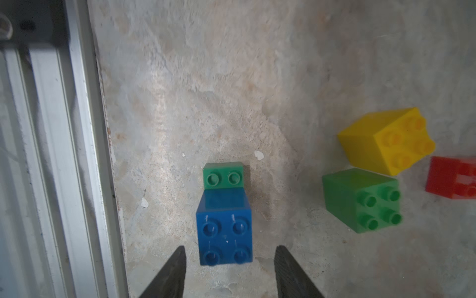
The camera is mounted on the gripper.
the longer green brick at column 223, row 175 distance (gripper tips)	5.0 centimeters
the yellow brick at column 386, row 139 lateral position vs fingertips	10.0 centimeters to the right
approach-axis distance from the jaw tips to the aluminium rail	6.4 centimeters
jaw alignment to the aluminium rail	13.3 centimeters to the left, 2.5 centimeters up
hand lateral shift for the blue brick at column 224, row 232	0.5 centimeters to the left
the small green brick at column 361, row 199 left-right relation to gripper	Right
